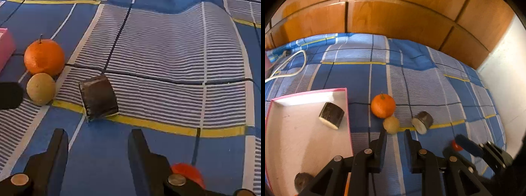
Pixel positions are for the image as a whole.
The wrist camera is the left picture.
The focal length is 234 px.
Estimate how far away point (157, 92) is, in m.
0.19
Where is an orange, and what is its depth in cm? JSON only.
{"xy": [43, 57], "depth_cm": 20.6}
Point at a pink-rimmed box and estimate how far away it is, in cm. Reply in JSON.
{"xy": [5, 51], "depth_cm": 24.4}
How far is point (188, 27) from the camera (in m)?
0.23
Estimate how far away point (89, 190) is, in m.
0.14
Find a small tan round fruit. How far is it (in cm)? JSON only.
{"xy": [40, 88], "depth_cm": 19.3}
